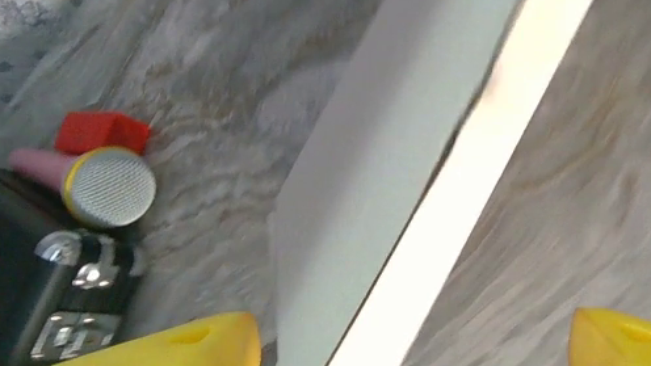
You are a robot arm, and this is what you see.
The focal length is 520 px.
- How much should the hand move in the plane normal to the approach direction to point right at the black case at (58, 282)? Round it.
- left: 0.19 m / down: 0.11 m
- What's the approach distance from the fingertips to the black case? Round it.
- 0.15 m
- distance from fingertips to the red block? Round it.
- 0.35 m
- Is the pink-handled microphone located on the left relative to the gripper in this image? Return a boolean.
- true
